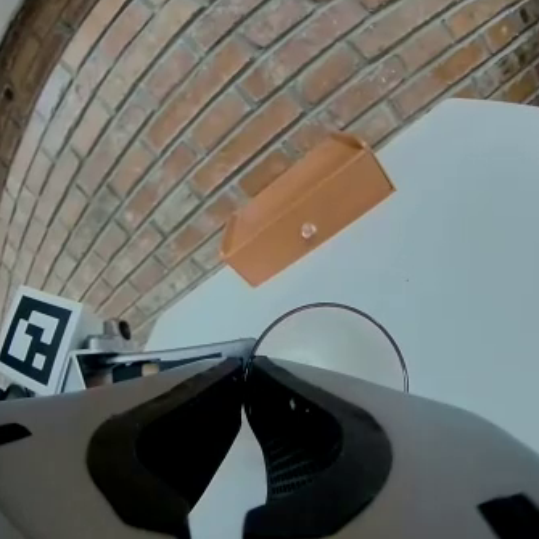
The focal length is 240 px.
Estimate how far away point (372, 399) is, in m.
0.068
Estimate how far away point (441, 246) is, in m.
0.179
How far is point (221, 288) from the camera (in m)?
0.456
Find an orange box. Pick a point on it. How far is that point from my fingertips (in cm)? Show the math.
Where the fingertips would meet: at (228, 355), depth ≈ 10.7 cm
Orange box: at (308, 209), depth ≈ 29.5 cm
Ahead = object depth − fingertip depth = 29.5 − 10.7 = 18.8 cm
Right of the fingertips ≈ 8.6 cm
Down from the fingertips ≈ -9.2 cm
Total distance = √(ahead² + right² + down²) = √(18.8² + 8.6² + (-9.2)²) = 22.6 cm
